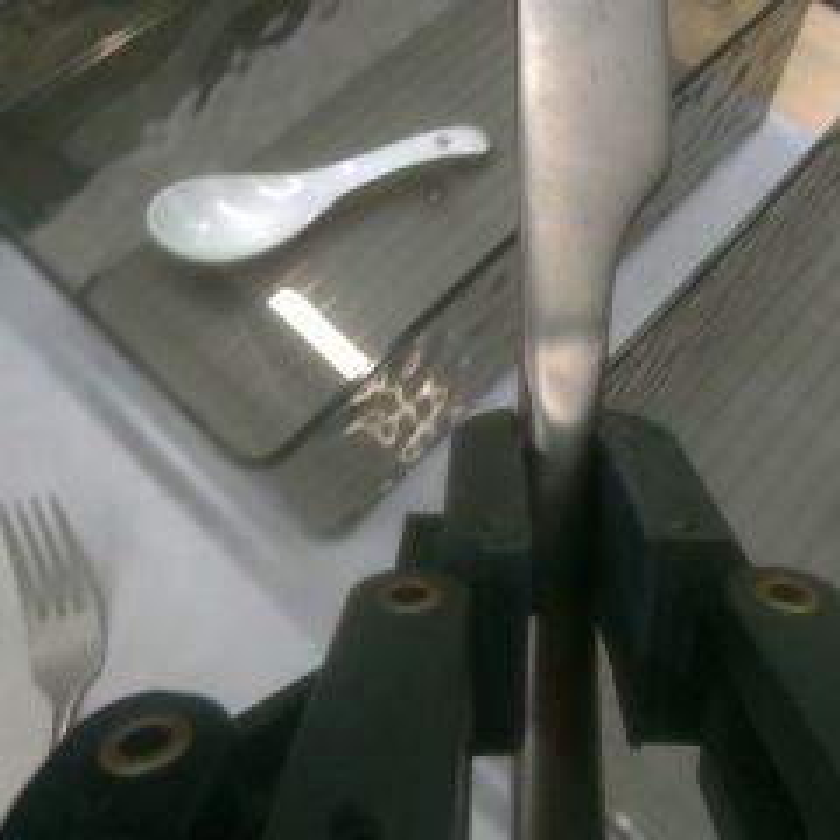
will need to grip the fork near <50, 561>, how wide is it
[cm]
2.5 centimetres
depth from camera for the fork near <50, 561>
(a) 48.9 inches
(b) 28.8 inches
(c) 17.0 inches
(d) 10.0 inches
(d) 10.0 inches
